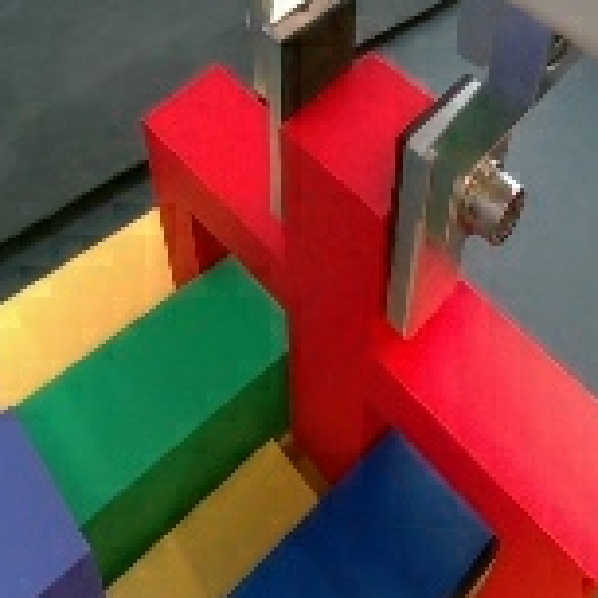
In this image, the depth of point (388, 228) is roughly 12 cm.
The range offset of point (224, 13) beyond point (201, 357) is 19 cm.
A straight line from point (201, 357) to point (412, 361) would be 7 cm long.
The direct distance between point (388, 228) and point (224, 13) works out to 29 cm.
